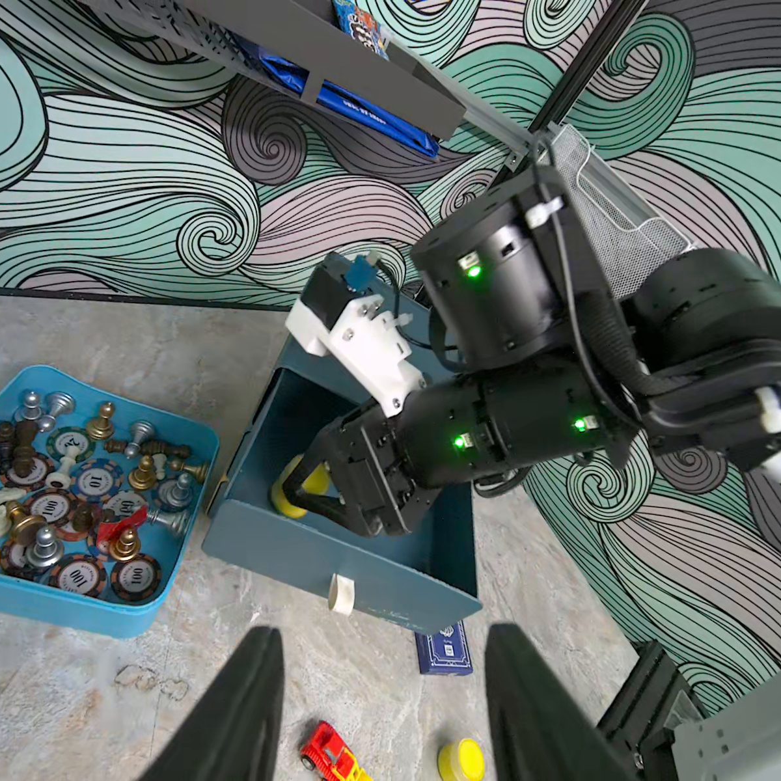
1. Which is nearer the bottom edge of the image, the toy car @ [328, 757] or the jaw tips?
the toy car @ [328, 757]
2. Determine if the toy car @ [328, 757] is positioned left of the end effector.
yep
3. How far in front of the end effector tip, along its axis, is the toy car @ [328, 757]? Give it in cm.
13.7 centimeters
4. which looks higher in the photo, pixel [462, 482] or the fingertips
pixel [462, 482]
